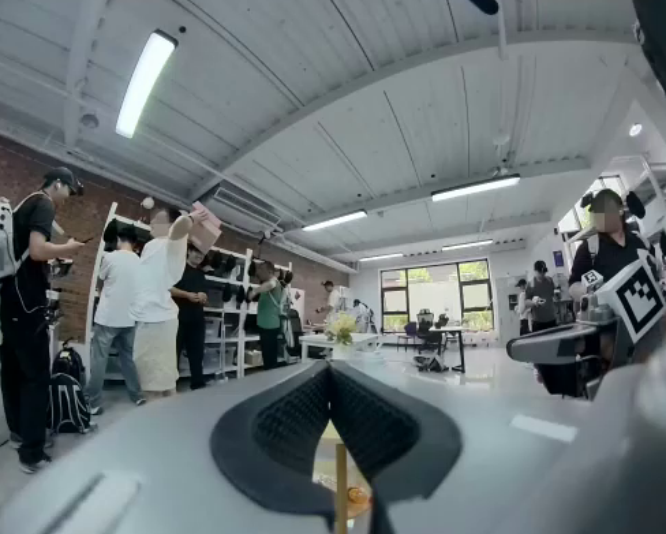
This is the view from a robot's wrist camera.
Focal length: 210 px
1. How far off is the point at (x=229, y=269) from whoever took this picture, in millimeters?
2888 millimeters, roughly.
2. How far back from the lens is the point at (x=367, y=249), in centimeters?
Approximately 541.0 centimeters.
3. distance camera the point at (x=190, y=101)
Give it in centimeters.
143.6 centimeters.
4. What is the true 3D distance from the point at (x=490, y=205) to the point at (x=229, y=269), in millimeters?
Around 4753 millimeters, point to point.
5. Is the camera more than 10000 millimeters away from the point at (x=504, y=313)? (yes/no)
no
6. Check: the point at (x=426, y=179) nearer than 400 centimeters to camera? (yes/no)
yes
